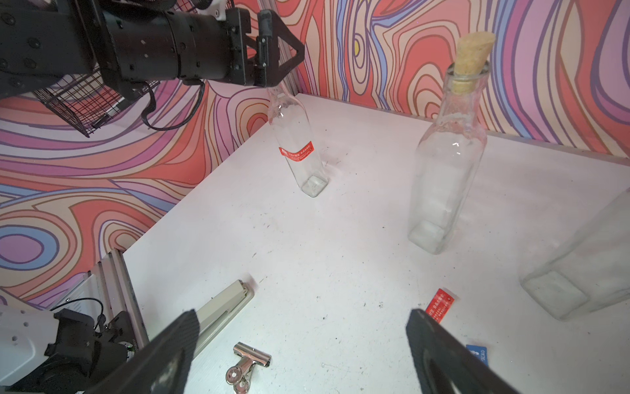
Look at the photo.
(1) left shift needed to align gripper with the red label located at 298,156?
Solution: yes
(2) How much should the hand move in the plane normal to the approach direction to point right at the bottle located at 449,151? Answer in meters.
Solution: 0.142 meters right; 0.028 meters up
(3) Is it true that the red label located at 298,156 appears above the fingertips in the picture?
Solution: yes
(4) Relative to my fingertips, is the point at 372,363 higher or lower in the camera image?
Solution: lower
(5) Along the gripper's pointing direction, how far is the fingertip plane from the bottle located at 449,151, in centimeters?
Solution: ~15.2 centimeters
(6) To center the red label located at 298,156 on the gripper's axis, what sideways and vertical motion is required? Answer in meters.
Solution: 0.014 meters left; 0.034 meters down
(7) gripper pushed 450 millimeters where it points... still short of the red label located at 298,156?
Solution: no
